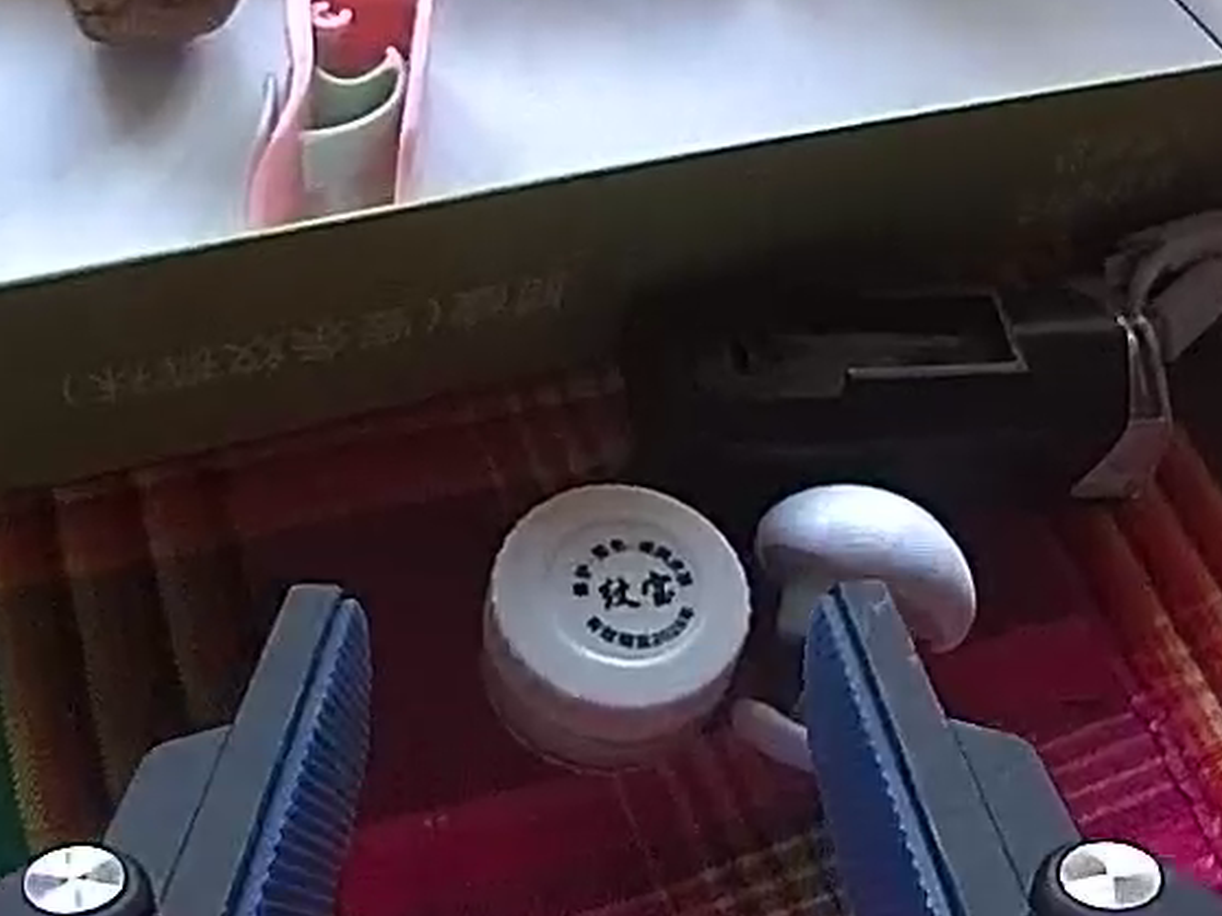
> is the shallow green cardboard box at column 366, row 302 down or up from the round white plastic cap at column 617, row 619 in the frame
Up
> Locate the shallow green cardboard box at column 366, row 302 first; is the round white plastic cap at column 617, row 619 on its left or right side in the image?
Right
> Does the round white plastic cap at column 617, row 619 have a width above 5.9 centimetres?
No
